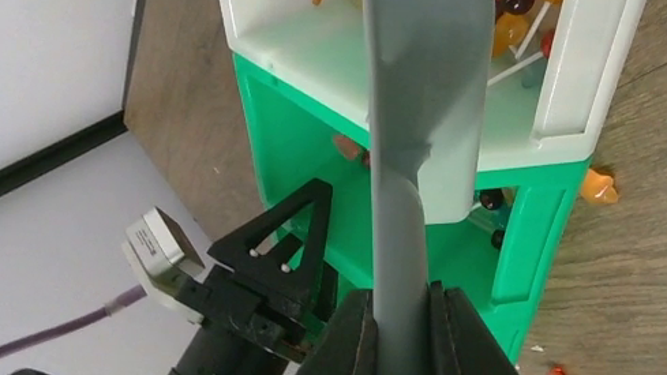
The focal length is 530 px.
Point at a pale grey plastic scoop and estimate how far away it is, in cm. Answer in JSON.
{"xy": [430, 0], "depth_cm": 10.2}
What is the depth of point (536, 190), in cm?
23.3
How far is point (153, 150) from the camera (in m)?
0.776
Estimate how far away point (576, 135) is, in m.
0.210
